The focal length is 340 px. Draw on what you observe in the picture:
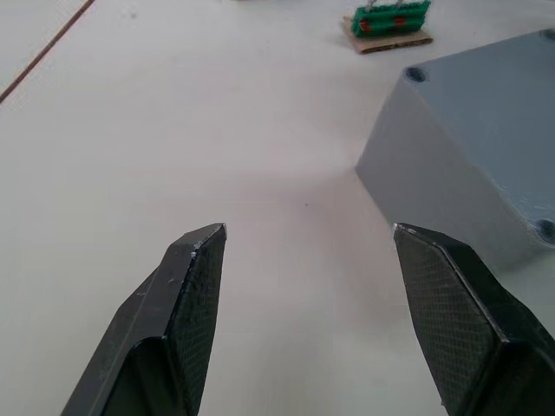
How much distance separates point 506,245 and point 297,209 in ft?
0.265

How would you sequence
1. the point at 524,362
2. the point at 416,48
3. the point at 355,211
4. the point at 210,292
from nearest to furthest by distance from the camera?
the point at 524,362 → the point at 210,292 → the point at 355,211 → the point at 416,48

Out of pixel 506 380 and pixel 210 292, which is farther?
pixel 210 292

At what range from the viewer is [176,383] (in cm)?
5.8

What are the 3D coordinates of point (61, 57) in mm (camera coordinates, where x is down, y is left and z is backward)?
(-85, 124, -191)

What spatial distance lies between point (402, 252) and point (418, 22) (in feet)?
0.575

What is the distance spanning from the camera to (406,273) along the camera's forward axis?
92 mm

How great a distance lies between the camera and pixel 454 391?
2.57 inches

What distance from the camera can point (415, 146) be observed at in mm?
122

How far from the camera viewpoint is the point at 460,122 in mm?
109

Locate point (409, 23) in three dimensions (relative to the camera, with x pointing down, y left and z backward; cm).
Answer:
(-11.0, -7.8, -20.3)

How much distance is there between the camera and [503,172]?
0.101m

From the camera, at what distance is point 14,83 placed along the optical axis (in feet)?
0.591

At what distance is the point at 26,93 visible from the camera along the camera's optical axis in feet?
0.584

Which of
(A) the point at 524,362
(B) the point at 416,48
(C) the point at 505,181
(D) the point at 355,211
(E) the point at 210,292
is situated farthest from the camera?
(B) the point at 416,48

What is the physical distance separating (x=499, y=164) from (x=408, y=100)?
0.119 ft

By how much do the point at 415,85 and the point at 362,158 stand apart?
4.3 cm

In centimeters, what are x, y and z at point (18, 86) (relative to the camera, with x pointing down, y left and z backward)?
(-6.4, 13.9, -18.0)

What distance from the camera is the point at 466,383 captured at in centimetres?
6.2

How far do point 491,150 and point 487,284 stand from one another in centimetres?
5.8

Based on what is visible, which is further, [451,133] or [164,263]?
[451,133]

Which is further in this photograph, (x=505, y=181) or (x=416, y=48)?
(x=416, y=48)
